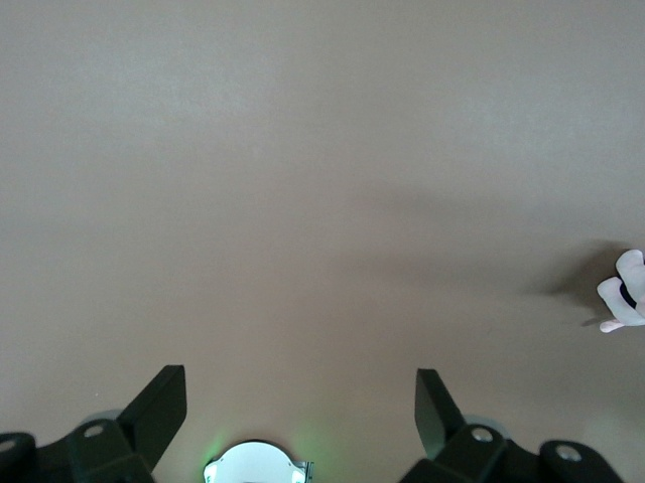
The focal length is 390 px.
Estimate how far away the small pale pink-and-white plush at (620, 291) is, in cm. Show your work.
Real size: about 11.2 cm
Edge pixels: (620, 256), (620, 326)
Apparent size = 326 - 256 = 70 px
Depth = focal length * real size / apparent size = 390 * 11.2 / 70 = 62.4 cm
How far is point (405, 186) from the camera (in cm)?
58.4
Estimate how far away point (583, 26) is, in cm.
53.2
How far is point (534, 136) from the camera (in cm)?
56.9
